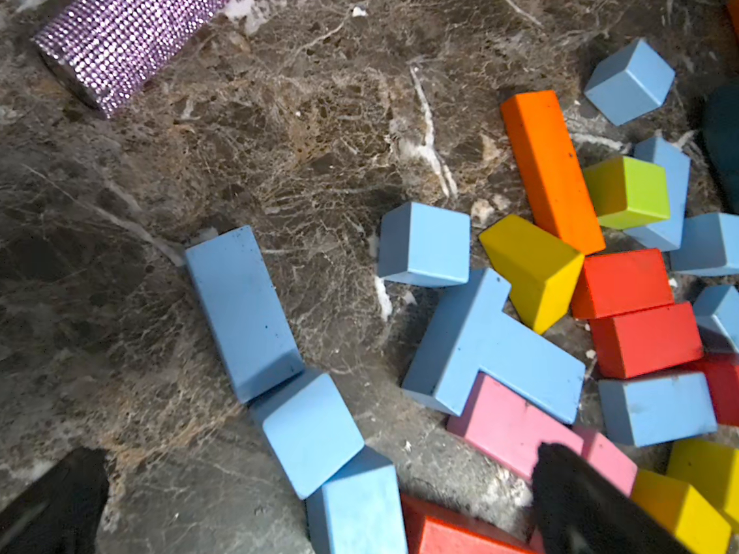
If the arm swaps the places of the blue block @ 355,524 and the blue cube @ 629,84, which way does the blue cube @ 629,84 travel in the image, right or left?
left
If some code reports x(the matte sky-blue block @ 259,352) > x(the red block @ 651,339) for this photo, which way across the image, right or left, does its x-axis run?
left
After a horizontal flip of the picture, which one should I tell a viewer is the leftmost, the blue block @ 355,524 or the blue cube @ 629,84?
the blue cube
In standard image coordinates, is the x value of the red block @ 651,339 greater than half the image width?
yes
Which of the blue block @ 355,524 or the blue cube @ 629,84 would a ball rolled straight from the camera at constant speed take longer to hit, if aimed at each in turn?
the blue cube
Which direction should the red block @ 651,339 be pushed, away from the camera or toward the camera, so it ends up the same distance from the lens as the blue block @ 355,524?
toward the camera
